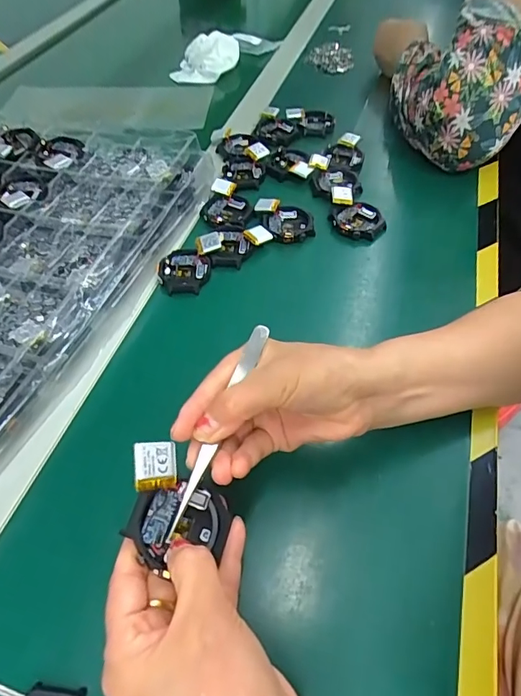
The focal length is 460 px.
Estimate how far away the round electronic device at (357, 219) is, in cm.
47.1
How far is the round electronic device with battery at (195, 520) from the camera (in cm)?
24.1
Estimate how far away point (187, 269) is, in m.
0.422
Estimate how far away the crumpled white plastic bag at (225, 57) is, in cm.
67.8
